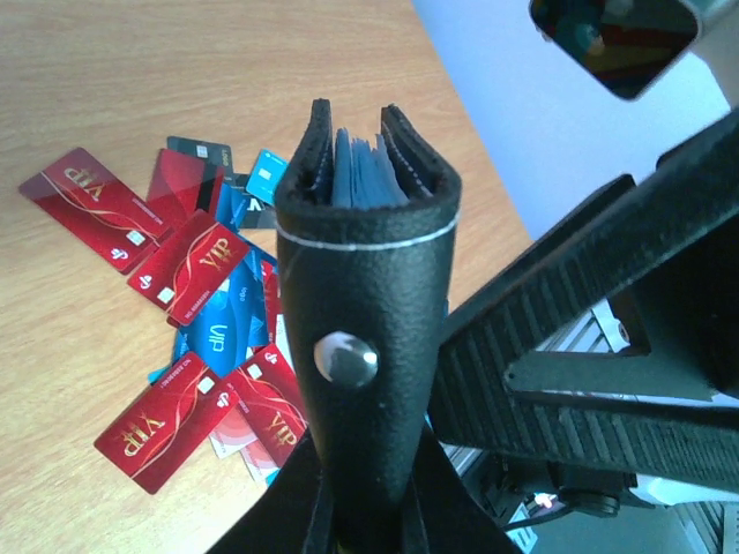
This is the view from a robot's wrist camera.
What's the distance to the surface at column 557, row 407 from the camera position?

About 2.9 inches.

how far behind the surface at column 544, row 413, depth-wise, is the surface at column 203, row 121?

Around 12.9 inches, I think.

I'd like to know which is nearer the camera: the surface at column 386, row 487 or the surface at column 253, row 40.

The closer one is the surface at column 386, row 487.

In terms of distance from the camera, does the surface at column 624, row 155 exceed the surface at column 729, row 216? True or false?

True

